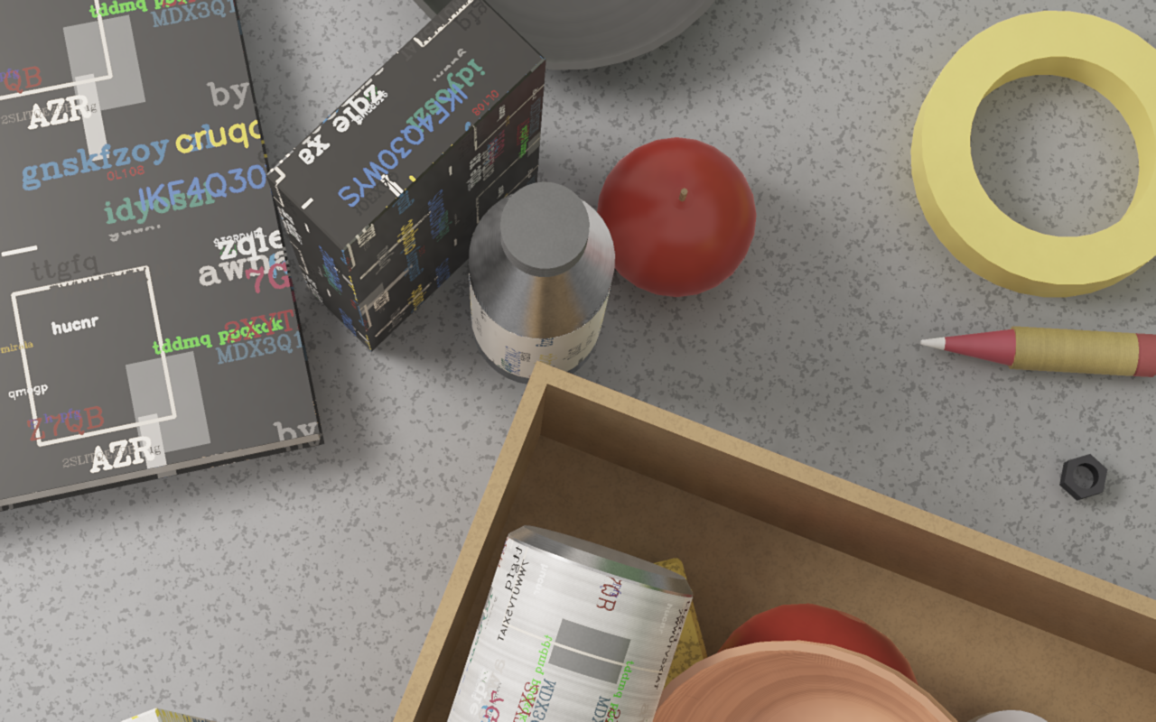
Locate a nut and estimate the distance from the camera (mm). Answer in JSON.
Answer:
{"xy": [1095, 471], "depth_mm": 896}

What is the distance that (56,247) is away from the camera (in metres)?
0.874

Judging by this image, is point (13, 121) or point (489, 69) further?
point (13, 121)

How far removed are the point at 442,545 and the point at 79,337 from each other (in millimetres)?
164

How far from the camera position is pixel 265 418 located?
865 millimetres

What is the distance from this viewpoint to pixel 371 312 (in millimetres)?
840

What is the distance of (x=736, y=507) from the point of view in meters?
0.882

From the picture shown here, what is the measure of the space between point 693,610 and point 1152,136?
27.1cm

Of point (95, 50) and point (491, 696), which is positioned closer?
point (491, 696)

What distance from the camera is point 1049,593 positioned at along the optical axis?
801mm

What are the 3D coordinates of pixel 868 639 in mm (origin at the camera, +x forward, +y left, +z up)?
(809, -105, -101)

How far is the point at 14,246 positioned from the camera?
2.866 feet

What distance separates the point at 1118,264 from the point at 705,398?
174 mm

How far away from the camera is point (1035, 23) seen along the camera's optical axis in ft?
2.991

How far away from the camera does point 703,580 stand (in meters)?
0.885

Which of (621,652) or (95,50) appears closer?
(621,652)

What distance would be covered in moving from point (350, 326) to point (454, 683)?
5.78 inches

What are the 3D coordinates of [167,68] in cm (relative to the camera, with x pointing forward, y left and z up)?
(89.0, 16.4, 11.7)
